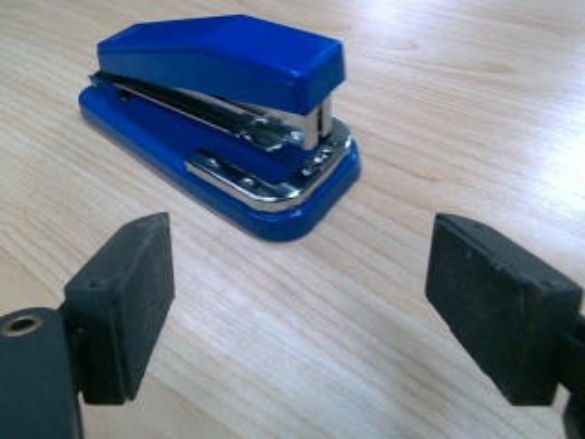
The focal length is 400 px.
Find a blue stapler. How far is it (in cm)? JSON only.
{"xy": [185, 77], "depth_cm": 13.9}
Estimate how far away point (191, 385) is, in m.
0.112
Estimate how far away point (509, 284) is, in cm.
7.0
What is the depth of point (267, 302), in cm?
12.7
